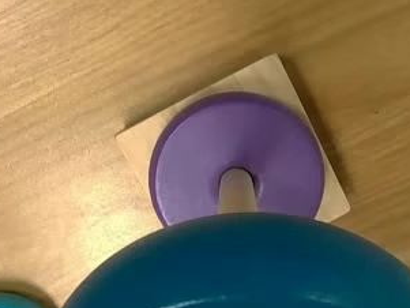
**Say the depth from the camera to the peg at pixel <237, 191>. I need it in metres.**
Estimated at 0.195 m.

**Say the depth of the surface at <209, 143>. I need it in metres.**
Estimated at 0.231 m.

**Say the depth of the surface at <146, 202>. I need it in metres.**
Estimated at 0.274 m.

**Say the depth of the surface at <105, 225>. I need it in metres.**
Estimated at 0.277 m.

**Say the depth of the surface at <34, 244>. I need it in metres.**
Estimated at 0.280 m.

